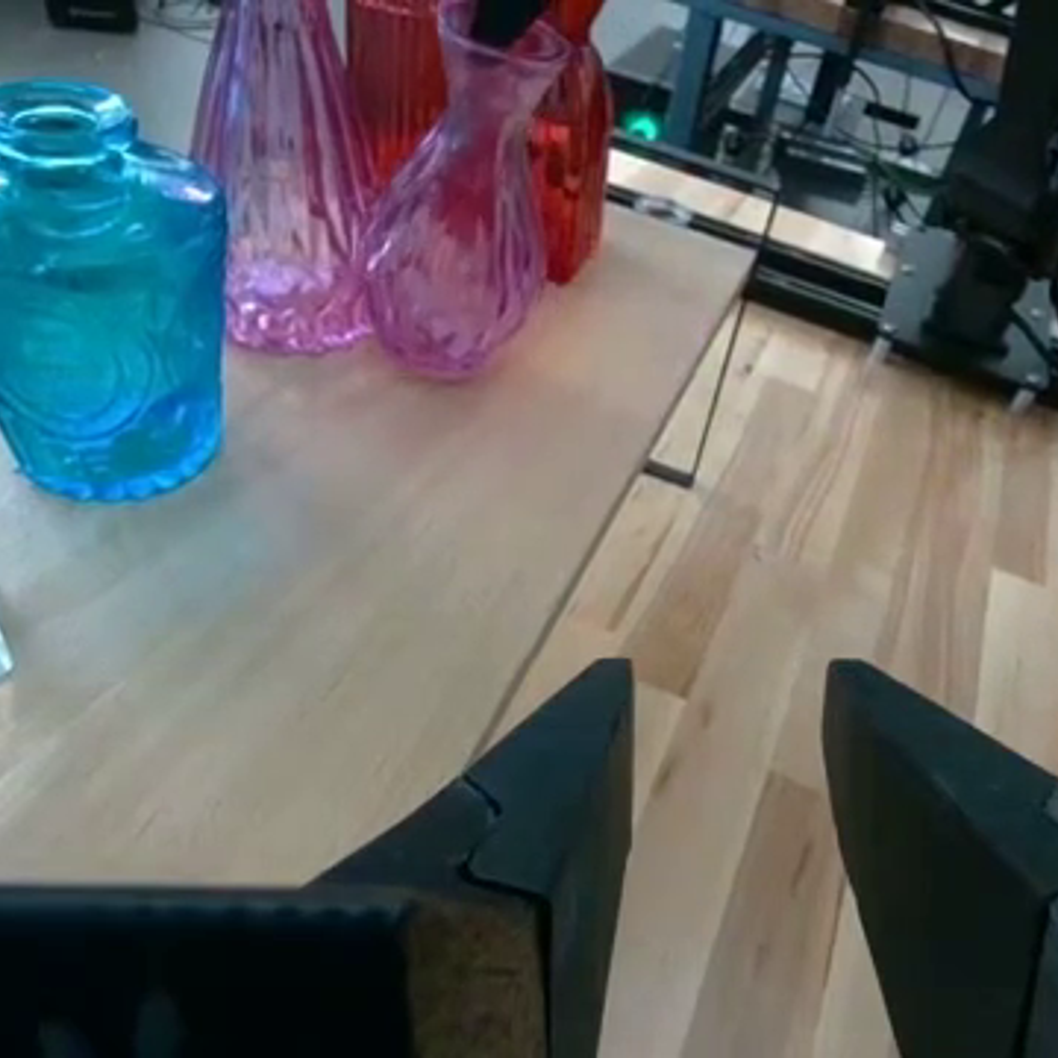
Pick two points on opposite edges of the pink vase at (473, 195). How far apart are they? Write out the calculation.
True span ≈ 4.4 cm
Edge pixels: (399, 174), (537, 213)
Span in the image = √((537 − 399)² + (213 − 174)²) = 143 px
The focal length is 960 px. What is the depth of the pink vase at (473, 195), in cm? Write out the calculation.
Depth = focal length × true span / span in the image = 960 × 4.4 / 143 = 29.5 cm
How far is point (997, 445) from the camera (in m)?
0.645
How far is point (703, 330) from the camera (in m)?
0.392
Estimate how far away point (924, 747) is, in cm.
8.2
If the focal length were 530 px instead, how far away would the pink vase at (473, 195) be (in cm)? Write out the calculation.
Depth = focal length × true span / span in the image = 530 × 4.4 / 143 = 16.3 cm
